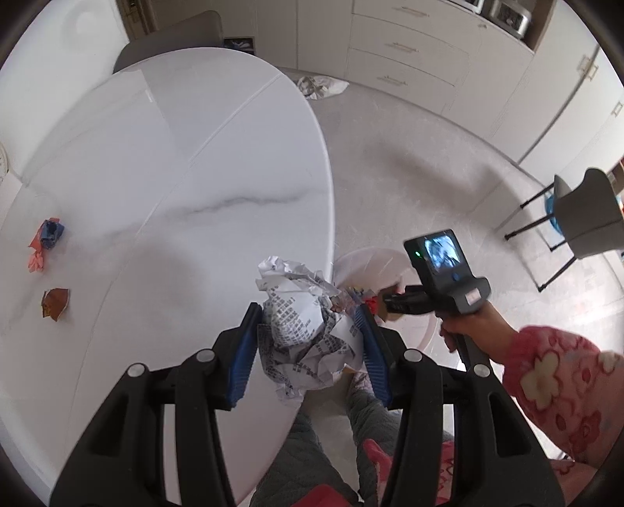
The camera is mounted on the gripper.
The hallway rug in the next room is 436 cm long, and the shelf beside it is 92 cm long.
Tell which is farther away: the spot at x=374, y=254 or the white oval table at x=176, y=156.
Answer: Looks like the spot at x=374, y=254.
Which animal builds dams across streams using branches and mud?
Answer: The beaver
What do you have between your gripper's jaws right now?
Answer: I'm holding a crumpled ball of printed paper.
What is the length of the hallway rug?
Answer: 436 cm
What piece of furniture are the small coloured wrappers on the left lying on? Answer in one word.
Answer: Table
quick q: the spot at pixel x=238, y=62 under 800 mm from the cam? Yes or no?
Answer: Yes.
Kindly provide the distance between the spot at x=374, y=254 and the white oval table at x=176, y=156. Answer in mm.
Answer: They're about 409 mm apart.
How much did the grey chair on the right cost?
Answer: I can't tell the chair's price from a photo.
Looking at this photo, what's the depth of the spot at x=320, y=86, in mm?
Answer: The depth is 1369 mm.
